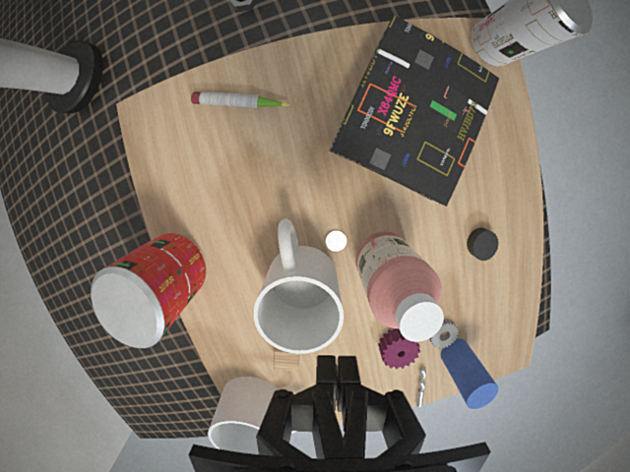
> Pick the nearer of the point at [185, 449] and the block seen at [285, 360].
The block seen at [285, 360]
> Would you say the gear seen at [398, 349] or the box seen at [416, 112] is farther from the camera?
The gear
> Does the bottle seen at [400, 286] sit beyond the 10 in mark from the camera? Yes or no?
No
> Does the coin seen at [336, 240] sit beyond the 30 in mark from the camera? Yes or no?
No
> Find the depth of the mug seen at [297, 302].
~12.1 in
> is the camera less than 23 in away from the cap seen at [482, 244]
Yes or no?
Yes
